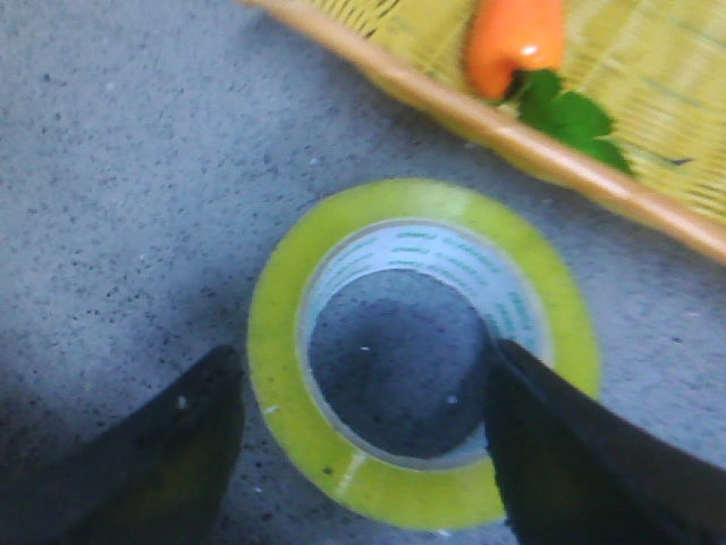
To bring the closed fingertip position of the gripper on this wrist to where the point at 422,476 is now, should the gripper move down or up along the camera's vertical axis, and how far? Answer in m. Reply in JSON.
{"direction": "down", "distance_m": 0.031}

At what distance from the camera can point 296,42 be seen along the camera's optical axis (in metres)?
0.269

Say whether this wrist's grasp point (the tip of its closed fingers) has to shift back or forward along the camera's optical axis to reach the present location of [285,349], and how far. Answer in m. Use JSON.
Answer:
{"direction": "forward", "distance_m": 0.053}

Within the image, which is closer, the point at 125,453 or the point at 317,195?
the point at 125,453

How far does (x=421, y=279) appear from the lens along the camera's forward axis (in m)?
0.232

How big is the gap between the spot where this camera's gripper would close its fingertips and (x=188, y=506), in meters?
0.042

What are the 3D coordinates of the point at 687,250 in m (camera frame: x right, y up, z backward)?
(0.140, 0.000, -0.245)

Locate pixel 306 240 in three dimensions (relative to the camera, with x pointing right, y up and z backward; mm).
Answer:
(-19, 3, -184)

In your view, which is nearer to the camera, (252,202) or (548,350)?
(548,350)

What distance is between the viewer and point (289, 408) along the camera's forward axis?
0.163m

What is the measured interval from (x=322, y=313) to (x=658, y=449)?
0.158 m

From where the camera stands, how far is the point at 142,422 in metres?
0.081

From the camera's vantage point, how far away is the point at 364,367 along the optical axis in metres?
0.216

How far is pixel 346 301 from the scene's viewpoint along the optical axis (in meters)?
0.225

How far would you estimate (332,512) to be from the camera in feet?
0.648

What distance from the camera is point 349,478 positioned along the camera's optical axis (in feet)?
0.516

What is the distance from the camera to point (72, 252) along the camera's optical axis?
0.223 metres

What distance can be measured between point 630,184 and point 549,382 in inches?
4.30

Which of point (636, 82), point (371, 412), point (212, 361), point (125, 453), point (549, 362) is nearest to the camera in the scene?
point (125, 453)

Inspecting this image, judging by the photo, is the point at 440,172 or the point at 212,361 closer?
the point at 212,361

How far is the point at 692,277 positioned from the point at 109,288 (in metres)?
0.240

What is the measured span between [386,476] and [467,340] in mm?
80

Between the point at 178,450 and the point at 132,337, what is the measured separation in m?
0.148

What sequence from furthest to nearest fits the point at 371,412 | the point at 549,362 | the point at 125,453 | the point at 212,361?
the point at 371,412, the point at 549,362, the point at 212,361, the point at 125,453

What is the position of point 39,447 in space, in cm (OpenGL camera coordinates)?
(-11.3, -6.9, -19.6)

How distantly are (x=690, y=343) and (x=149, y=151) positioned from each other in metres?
0.240

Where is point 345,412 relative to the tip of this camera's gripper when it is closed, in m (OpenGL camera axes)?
(-0.006, -0.028, -0.093)
